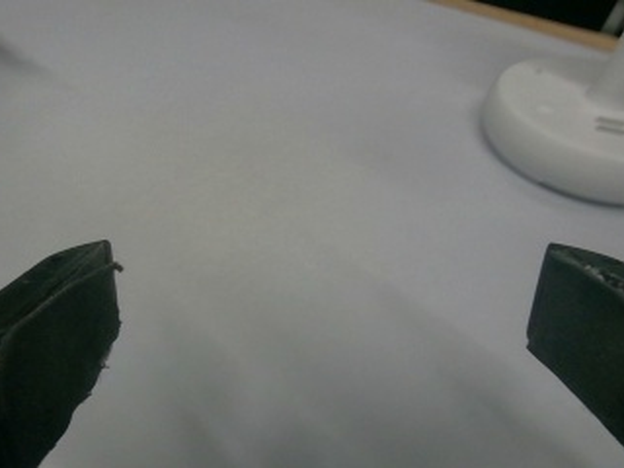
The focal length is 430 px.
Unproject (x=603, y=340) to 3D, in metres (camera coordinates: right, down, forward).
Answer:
(0.049, 0.018, 0.076)

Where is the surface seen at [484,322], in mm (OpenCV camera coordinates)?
(68, 35, 174)

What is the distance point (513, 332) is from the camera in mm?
172

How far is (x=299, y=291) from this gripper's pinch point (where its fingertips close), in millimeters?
68

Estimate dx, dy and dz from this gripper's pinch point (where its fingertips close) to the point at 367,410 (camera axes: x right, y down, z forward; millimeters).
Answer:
(19, 54, 34)

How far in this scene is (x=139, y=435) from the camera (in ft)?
0.439

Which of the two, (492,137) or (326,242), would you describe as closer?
(326,242)

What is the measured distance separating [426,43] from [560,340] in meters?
0.331

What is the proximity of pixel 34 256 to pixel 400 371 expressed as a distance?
0.164 m

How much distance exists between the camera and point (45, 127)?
247 mm

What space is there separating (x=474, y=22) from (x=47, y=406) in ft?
1.454

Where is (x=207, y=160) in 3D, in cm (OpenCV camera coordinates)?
(-5.9, -4.1, 23.4)

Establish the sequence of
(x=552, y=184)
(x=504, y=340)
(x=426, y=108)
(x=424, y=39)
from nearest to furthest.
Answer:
(x=504, y=340), (x=552, y=184), (x=426, y=108), (x=424, y=39)

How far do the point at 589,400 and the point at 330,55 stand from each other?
1.018ft

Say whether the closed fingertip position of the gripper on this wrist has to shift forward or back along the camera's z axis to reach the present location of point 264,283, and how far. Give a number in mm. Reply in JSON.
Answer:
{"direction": "forward", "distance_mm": 67}

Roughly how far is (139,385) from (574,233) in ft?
0.677

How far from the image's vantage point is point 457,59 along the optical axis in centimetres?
34.2

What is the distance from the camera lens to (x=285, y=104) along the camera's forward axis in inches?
11.09

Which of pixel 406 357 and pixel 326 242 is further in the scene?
pixel 326 242

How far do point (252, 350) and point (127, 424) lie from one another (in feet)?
0.160

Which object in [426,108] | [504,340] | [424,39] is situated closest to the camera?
[504,340]

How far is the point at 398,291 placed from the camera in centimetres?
18.2

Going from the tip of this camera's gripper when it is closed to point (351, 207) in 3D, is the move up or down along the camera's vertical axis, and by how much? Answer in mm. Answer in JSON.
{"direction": "up", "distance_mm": 20}

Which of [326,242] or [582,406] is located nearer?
[582,406]

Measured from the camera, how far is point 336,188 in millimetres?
226

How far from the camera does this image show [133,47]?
32.7 centimetres

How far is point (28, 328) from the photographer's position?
0.057 metres
